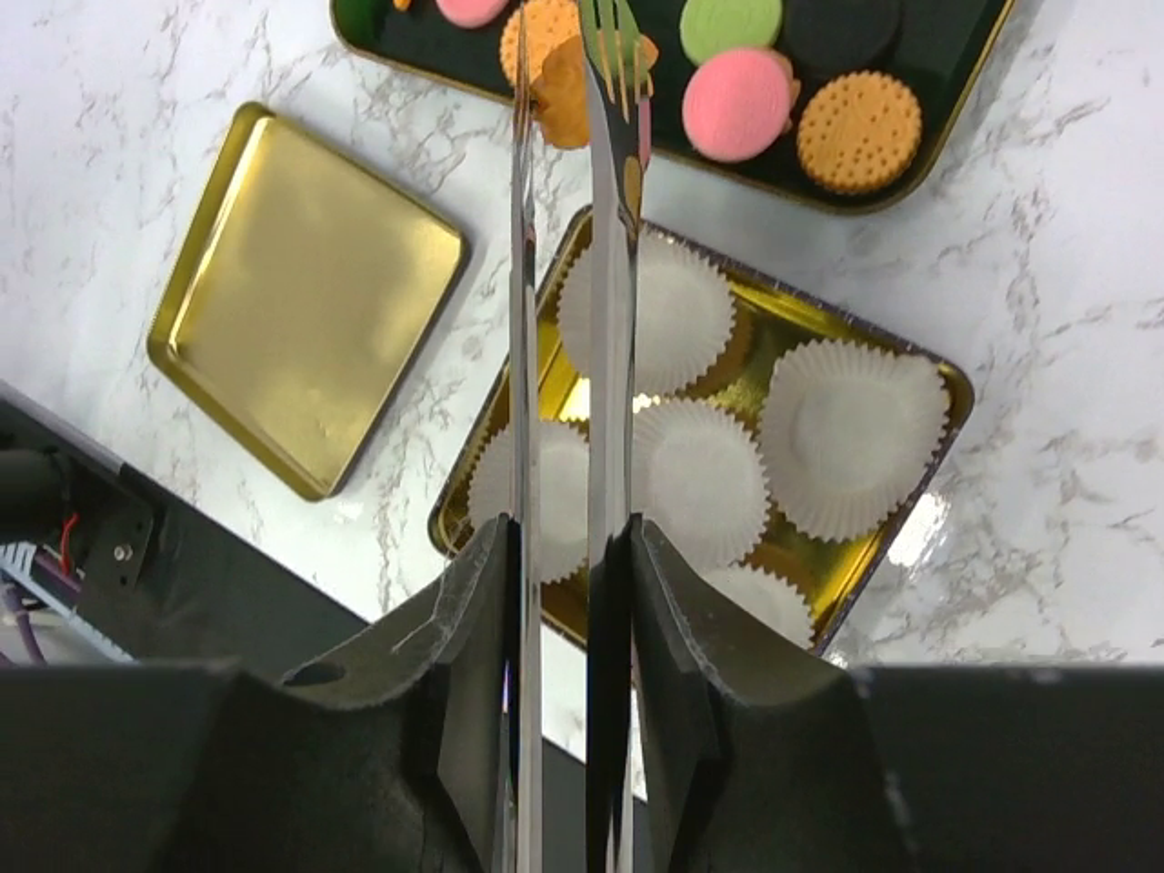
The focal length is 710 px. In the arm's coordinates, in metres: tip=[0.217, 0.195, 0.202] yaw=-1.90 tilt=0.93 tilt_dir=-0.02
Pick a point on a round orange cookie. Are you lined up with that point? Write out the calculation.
Round orange cookie: pixel (542, 26)
Spot straight below the gripper: (714, 488)
Offset right in the image ≈ -0.082 m
Offset up in the image ≈ 0.218 m
Image right, in the arm's axes = (cos(yaw), sin(yaw)) = (cos(-1.90), sin(-1.90)) = (-0.323, -0.946)
Image up, in the arm's axes = (-sin(yaw), cos(yaw)) = (0.946, -0.323)
Move = offset right · image right + offset up · image up = -0.082 · (-0.323, -0.946) + 0.218 · (0.946, -0.323) = (0.233, 0.007) m
Goal = tip + move = (0.217, 0.195) + (0.233, 0.007) = (0.450, 0.202) m
Distance to move = √(0.233² + 0.007²) = 0.233 m
Lined up (within 0.02 m)? 0.233 ≥ 0.02, so no
